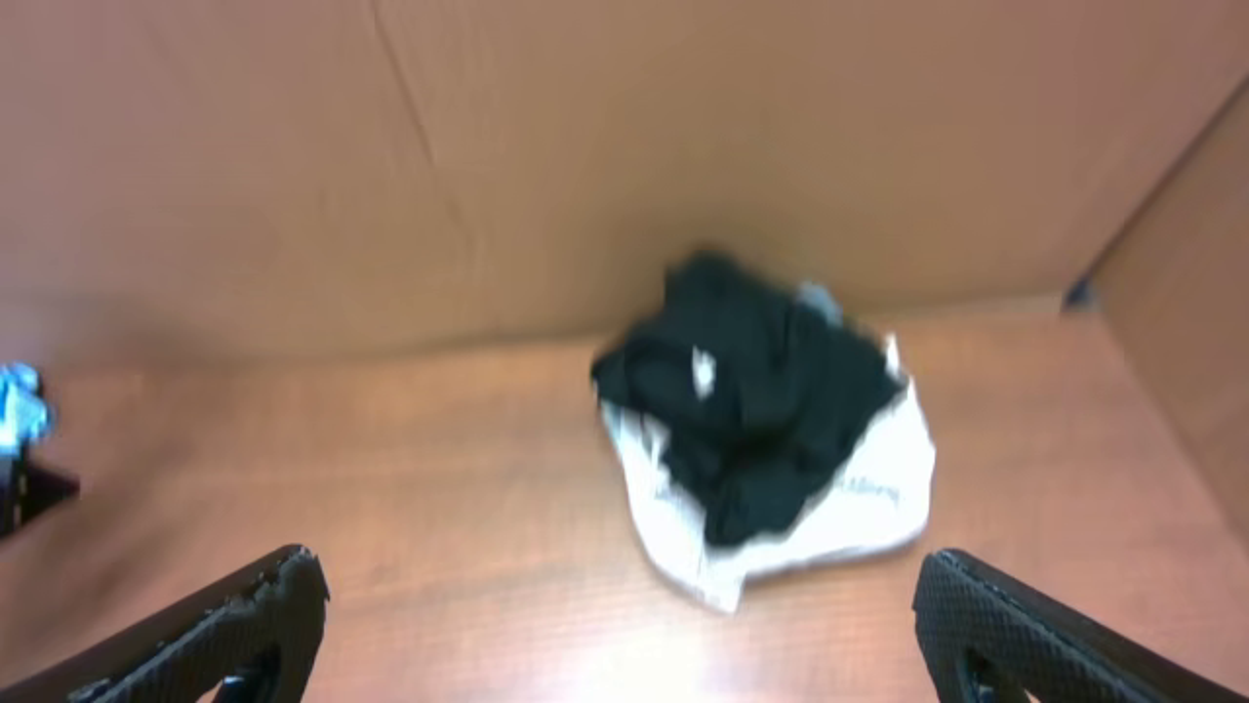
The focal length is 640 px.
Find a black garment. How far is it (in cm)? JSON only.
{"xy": [765, 436], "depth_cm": 49.9}
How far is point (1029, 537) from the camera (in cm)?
56.7
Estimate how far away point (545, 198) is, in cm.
56.0
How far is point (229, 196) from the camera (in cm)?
53.0
